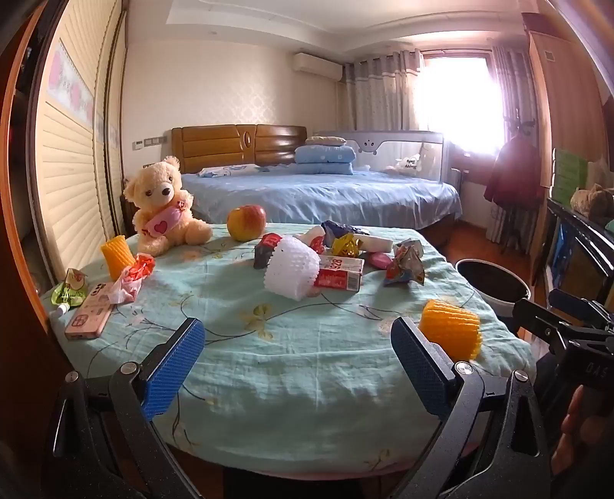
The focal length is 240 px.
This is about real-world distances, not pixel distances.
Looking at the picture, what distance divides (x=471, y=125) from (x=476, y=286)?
259.2cm

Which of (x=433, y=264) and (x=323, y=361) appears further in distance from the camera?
(x=433, y=264)

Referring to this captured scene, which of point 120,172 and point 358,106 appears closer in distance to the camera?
point 120,172

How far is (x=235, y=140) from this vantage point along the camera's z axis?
97.51 inches

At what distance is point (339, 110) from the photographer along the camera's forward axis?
3.245 meters

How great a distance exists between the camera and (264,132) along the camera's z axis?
2672 millimetres

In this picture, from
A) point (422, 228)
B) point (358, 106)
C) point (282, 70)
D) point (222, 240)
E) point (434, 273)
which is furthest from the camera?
point (358, 106)

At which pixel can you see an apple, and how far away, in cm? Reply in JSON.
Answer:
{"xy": [246, 223], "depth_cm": 52.0}

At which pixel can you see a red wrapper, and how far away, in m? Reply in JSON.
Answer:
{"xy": [136, 271], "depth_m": 0.339}

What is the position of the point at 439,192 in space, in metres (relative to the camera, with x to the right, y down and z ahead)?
(0.993, -0.412, 1.386)

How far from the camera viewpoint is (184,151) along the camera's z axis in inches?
85.45

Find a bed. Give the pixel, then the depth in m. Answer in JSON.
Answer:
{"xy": [326, 196], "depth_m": 0.839}

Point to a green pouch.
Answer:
[71, 290]

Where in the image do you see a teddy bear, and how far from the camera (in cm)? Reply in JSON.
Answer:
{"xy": [165, 207], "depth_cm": 46.5}

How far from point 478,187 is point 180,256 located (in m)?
2.870

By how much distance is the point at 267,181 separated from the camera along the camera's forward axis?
150.5 centimetres

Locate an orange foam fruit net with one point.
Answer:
(451, 330)

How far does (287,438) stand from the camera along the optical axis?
0.151m

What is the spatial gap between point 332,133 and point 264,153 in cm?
88.9

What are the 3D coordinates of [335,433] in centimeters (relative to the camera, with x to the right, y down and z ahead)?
(3.3, 15.0, 15.2)

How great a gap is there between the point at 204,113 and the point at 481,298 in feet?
9.468

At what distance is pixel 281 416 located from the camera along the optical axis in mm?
169

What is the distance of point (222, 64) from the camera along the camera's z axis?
2.112m
